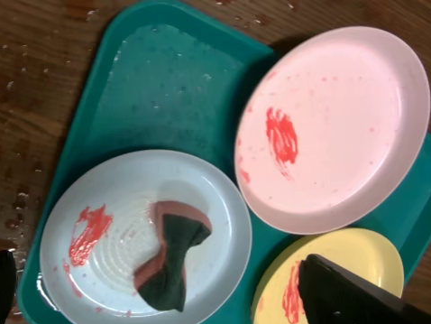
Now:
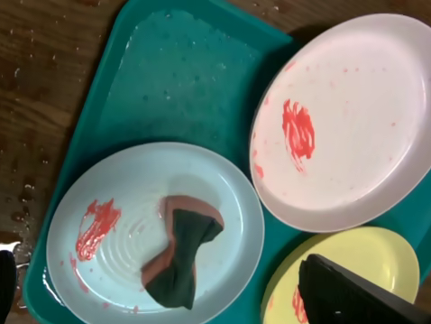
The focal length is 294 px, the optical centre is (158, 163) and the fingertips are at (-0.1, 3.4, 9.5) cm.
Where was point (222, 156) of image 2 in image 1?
[209, 162]
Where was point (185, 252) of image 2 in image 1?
[175, 256]
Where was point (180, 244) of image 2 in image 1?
[170, 248]
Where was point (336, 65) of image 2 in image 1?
[316, 74]
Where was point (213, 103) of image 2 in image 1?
[199, 111]
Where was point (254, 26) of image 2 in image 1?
[236, 39]
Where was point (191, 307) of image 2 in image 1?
[182, 310]
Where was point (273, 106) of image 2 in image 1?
[257, 113]
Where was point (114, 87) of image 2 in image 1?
[103, 97]
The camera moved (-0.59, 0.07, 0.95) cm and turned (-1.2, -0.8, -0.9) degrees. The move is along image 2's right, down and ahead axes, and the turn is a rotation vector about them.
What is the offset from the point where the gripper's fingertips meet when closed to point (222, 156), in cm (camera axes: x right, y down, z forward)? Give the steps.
In image 1: (209, 162)
Lens distortion: small
Corrected for the turn = (209, 162) rotated by (1.2, 0.8, 0.9) degrees = (213, 157)
Shift in x = 213 − 222 = -9 px, too small to triangulate
Estimated depth ≈ 24.1 cm
Right of the camera = (x − centre x) × depth ÷ focal length = (222 − 158) × 24.1 ÷ 294 = 5.2 cm
Down from the camera = (y − centre y) × depth ÷ focal length = (156 − 163) × 24.1 ÷ 294 = -0.6 cm
Offset = (right, down, depth) − fingertips = (5.2, -0.6, 24.1) − (-0.1, 3.4, 9.5) = (5.3, -4.0, 14.6) cm
Between the fingers? no
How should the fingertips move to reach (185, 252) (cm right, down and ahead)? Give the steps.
In image 1: (175, 256)
Lens distortion: small
Corrected for the turn = (175, 256) rotated by (1.2, 0.8, 0.9) degrees = (178, 250)
Shift in x = 178 − 185 = -7 px, too small to triangulate
Estimated depth ≈ 24.2 cm
Right of the camera = (x − centre x) × depth ÷ focal length = (185 − 158) × 24.2 ÷ 294 = 2.2 cm
Down from the camera = (y − centre y) × depth ÷ focal length = (252 − 163) × 24.2 ÷ 294 = 7.3 cm
Offset = (right, down, depth) − fingertips = (2.2, 7.3, 24.2) − (-0.1, 3.4, 9.5) = (2.3, 3.9, 14.7) cm
Between the fingers? no
